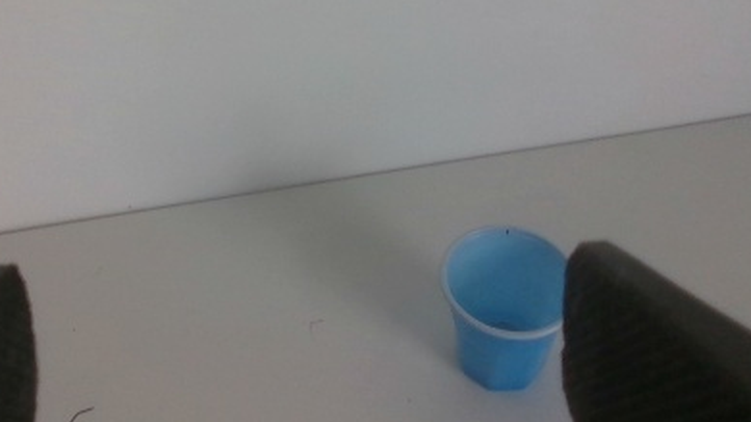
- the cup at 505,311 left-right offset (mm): 128 to the right
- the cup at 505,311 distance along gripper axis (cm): 32.4
